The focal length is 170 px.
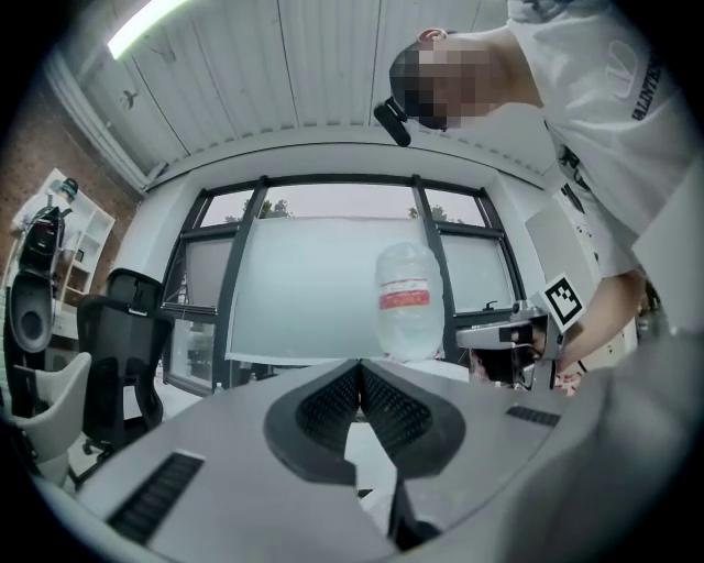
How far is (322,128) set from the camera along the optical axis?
1347 millimetres

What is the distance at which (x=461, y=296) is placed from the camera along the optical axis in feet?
4.080

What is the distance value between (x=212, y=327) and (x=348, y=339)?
1.231 meters

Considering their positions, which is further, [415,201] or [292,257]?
[415,201]

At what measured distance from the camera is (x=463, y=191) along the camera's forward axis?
65.99 inches

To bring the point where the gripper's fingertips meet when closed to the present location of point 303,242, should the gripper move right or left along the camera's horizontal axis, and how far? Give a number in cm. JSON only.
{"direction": "left", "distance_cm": 46.9}

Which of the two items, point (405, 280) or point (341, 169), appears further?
point (341, 169)

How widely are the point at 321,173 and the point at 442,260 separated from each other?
1.530m

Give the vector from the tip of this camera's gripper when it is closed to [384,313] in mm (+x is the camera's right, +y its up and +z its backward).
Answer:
(98, -79, -498)

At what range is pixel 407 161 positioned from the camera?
149.6 centimetres

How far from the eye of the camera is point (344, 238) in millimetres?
1409

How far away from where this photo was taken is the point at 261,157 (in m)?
1.402

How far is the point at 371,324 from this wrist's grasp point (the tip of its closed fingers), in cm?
110.9

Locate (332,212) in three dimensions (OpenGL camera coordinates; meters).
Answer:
(-0.227, 0.645, -1.549)

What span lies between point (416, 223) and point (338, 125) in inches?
51.68

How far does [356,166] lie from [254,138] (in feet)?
3.945

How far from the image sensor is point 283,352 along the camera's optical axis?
1.103 metres

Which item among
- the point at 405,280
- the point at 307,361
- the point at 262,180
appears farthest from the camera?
the point at 262,180

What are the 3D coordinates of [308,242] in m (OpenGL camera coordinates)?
(-0.412, 0.315, -1.394)

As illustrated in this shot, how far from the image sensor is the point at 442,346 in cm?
107.0

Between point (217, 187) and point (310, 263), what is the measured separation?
177.8 cm

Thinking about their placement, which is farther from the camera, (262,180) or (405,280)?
(262,180)

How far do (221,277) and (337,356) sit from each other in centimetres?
127.4

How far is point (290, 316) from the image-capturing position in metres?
1.189

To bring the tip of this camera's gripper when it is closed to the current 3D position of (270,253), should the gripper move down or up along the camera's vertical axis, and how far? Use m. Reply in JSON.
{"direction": "up", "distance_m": 0.275}

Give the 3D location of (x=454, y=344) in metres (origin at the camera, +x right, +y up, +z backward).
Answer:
(0.717, -0.481, -1.056)

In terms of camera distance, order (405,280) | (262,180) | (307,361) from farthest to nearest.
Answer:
(262,180) → (307,361) → (405,280)
